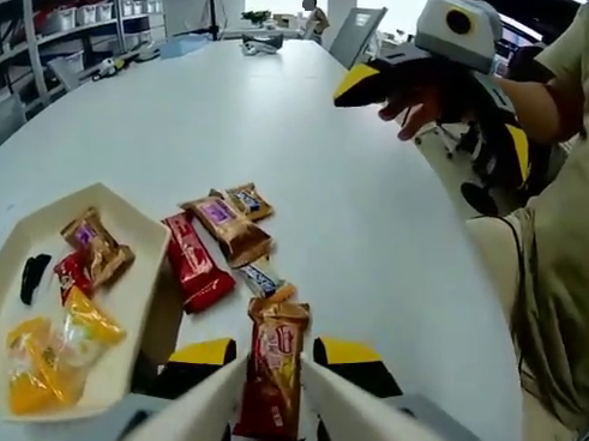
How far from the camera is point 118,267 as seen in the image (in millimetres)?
145

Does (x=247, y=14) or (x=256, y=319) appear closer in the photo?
(x=256, y=319)

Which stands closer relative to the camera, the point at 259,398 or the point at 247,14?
the point at 259,398

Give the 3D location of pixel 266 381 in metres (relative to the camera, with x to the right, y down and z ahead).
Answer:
(-0.012, 0.081, 0.109)

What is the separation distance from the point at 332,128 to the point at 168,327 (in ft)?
1.031

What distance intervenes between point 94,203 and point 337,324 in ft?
0.744

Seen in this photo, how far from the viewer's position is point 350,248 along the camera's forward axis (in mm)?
192

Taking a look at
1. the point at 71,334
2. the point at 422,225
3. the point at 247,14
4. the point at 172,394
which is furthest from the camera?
the point at 247,14

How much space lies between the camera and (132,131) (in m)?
0.320

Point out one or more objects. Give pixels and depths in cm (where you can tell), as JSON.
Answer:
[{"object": "white hexagonal tray", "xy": [8, 272]}, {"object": "orange-red foil snack packet", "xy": [276, 367], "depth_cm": 11.4}, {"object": "white counter", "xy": [277, 122], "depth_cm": 33.9}]

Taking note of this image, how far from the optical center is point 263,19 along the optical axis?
2.684m

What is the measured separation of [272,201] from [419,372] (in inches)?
7.02

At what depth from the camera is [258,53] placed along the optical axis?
80.3 centimetres

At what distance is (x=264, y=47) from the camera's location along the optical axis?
2.601 feet

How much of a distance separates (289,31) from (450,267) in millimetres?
3195

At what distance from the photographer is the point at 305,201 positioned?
22.6cm

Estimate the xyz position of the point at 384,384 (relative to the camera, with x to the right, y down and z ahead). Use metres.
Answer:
(0.030, 0.052, 0.065)

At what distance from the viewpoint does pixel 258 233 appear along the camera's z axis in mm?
179
